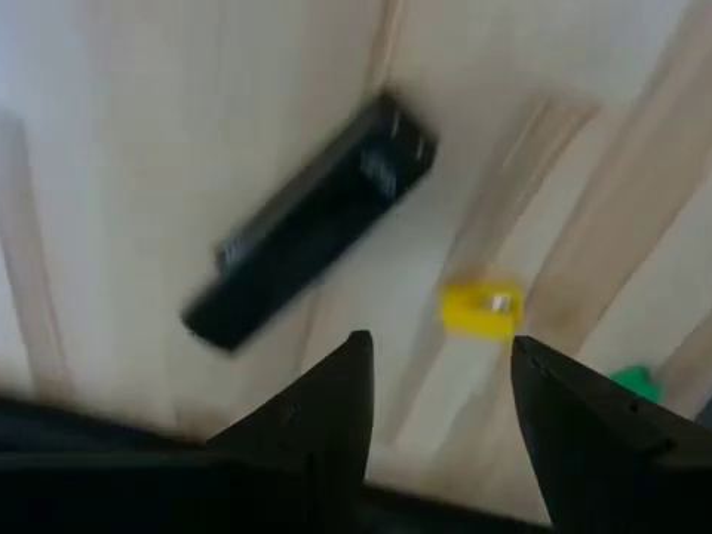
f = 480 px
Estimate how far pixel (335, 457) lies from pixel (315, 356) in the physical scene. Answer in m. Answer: 0.211 m
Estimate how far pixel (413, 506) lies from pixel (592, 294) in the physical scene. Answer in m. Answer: 0.202 m
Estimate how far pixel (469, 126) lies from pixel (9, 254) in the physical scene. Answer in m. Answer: 0.247 m
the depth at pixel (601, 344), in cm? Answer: Somewhere near 24.7 cm.
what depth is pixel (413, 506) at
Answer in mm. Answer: The depth is 334 mm.
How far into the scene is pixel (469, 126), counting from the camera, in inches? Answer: 7.8 in, roughly.
